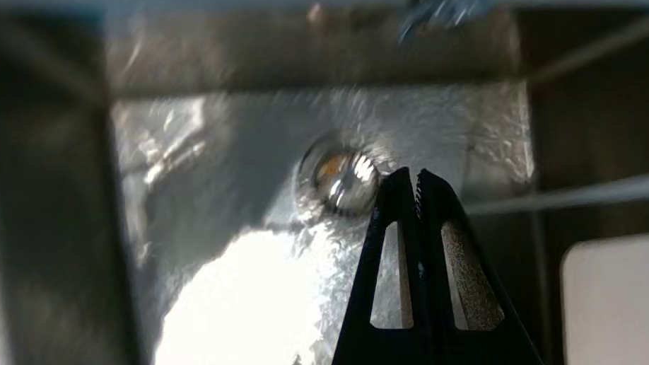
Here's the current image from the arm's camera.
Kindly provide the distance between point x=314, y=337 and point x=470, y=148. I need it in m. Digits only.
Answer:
0.294
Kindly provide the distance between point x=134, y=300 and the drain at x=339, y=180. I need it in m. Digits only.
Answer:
0.249
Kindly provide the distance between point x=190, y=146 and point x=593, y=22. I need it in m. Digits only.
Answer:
0.423
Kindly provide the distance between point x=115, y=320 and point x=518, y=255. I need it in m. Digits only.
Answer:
0.447
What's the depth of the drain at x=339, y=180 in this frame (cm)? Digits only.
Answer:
53.8
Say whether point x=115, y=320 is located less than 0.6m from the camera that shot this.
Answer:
Yes
